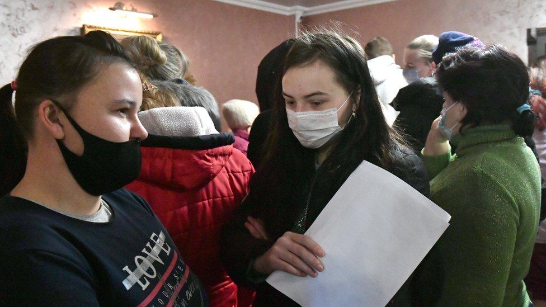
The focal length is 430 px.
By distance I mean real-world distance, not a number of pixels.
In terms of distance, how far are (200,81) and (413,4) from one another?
2.74 m

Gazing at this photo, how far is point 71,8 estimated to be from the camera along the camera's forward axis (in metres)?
4.01

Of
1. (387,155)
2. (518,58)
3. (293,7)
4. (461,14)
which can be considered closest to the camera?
(387,155)

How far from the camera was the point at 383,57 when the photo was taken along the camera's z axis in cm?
244

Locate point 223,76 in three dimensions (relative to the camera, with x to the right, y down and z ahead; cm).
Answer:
(-62, -96, 540)

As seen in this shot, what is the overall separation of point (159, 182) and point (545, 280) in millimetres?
1906

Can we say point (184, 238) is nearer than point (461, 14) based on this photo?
Yes

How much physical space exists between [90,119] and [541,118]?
80.7 inches

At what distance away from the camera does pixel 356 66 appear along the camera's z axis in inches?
43.8

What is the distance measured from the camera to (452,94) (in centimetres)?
133

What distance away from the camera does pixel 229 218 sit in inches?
49.8

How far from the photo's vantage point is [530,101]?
4.89 feet

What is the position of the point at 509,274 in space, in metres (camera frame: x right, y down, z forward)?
(0.69, 0.35, 1.26)

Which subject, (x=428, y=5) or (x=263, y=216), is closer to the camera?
(x=263, y=216)

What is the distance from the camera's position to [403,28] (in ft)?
17.6

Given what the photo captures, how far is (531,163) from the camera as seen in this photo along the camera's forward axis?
127 cm

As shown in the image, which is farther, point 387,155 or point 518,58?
point 518,58

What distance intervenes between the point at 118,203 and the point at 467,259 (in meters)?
0.91

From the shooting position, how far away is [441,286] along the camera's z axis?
1175 mm

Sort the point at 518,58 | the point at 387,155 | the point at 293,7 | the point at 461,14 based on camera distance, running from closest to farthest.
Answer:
1. the point at 387,155
2. the point at 518,58
3. the point at 461,14
4. the point at 293,7

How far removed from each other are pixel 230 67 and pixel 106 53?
15.4 feet

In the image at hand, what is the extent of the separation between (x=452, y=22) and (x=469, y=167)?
14.3ft

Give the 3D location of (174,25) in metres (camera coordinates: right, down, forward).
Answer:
(-1.09, -1.43, 4.84)
